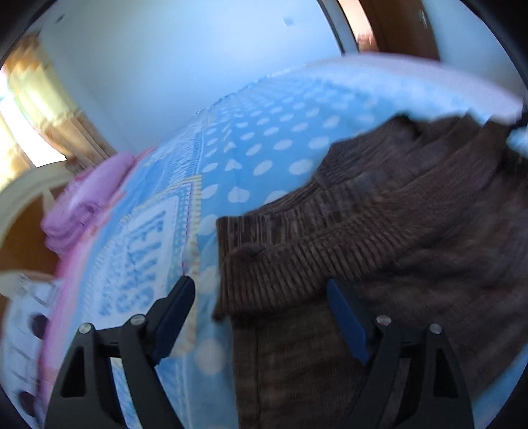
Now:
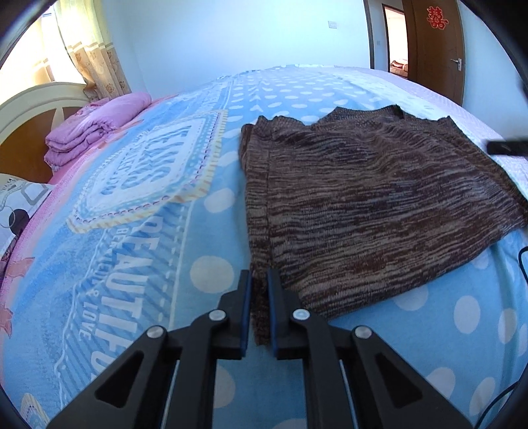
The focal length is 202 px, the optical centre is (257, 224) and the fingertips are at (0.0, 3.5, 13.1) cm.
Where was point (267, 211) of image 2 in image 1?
[257, 383]
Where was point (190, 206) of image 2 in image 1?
[183, 364]
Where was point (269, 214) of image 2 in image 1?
[260, 386]
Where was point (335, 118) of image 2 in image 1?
[334, 164]
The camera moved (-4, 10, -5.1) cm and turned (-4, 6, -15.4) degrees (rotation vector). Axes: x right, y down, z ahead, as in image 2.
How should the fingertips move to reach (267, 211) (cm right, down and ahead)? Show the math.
Same point in image 1: (257, 383)
Lens distortion: too large to triangulate
Depth by eye ≈ 14.4 cm
Right of the camera = (x − centre x) × depth ÷ focal length = (267 − 257) × 14.4 ÷ 202 = 0.7 cm
Down from the camera = (y − centre y) × depth ÷ focal length = (211 − 224) × 14.4 ÷ 202 = -0.9 cm
Offset = (right, down, depth) − fingertips = (0.7, -0.9, 14.4) − (0.0, 3.5, 13.1) = (0.7, -4.4, 1.3) cm
Between the fingers? no
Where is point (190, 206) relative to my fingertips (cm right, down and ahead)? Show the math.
Same point in image 1: (183, 364)
Lens distortion: too large to triangulate
Depth by eye ≈ 17.9 cm
Right of the camera ≈ -6.2 cm
Down from the camera ≈ -1.6 cm
Offset = (right, down, depth) − fingertips = (-6.2, -1.6, 17.9) − (0.0, 3.5, 13.1) = (-6.2, -5.1, 4.8) cm
Between the fingers? no
